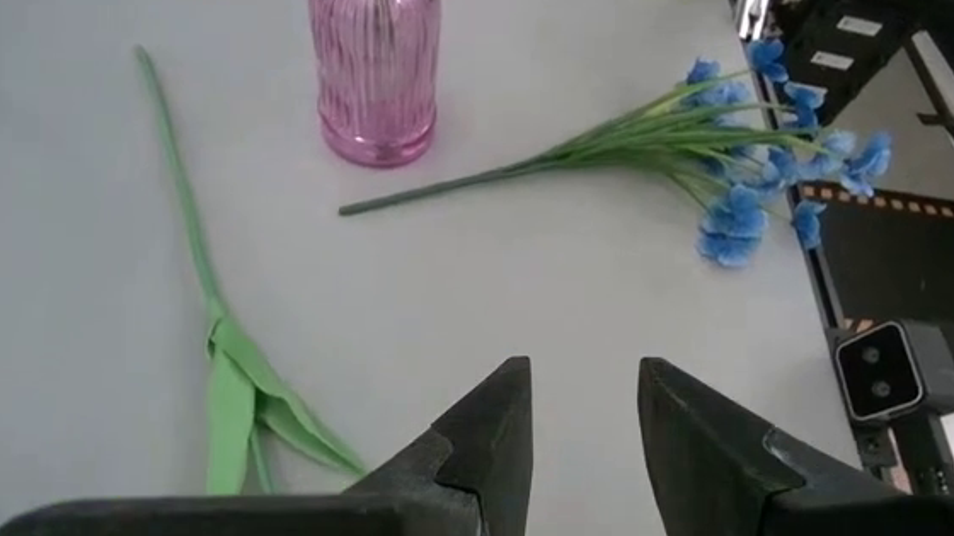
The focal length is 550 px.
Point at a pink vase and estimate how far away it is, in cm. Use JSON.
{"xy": [372, 12], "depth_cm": 24.1}
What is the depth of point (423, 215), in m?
0.30
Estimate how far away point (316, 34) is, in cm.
25.5
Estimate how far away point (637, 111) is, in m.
0.35
